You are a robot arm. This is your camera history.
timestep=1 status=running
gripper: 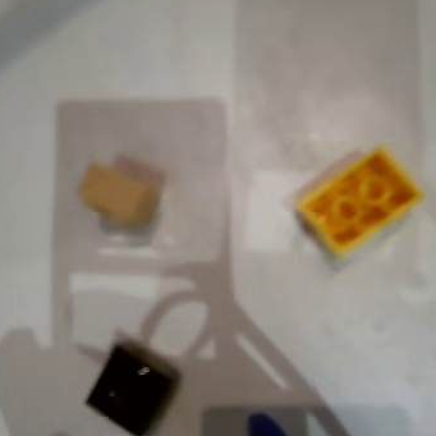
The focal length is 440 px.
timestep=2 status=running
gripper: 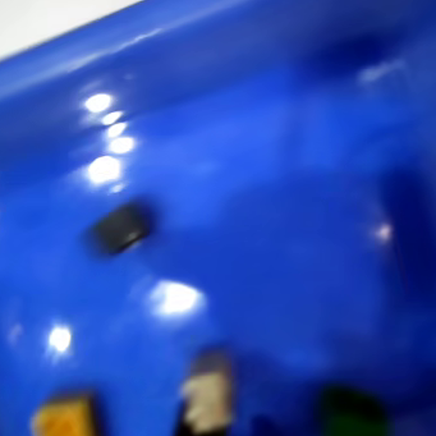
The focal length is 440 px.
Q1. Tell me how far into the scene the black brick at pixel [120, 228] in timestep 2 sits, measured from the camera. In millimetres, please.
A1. about 148 millimetres

